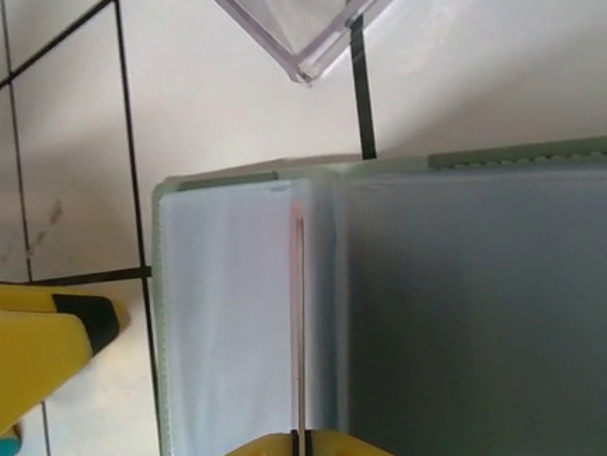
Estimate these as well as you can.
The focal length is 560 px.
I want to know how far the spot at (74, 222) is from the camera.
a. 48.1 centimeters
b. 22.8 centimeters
b
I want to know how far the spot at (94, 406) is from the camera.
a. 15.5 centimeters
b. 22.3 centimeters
b
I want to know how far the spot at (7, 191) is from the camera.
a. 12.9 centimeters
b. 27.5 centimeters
b
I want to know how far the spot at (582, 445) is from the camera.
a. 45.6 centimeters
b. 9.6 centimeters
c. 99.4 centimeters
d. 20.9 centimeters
b
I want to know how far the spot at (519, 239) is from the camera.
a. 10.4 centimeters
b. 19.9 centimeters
a
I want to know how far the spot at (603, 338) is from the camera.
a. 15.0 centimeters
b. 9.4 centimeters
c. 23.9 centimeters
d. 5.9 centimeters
b
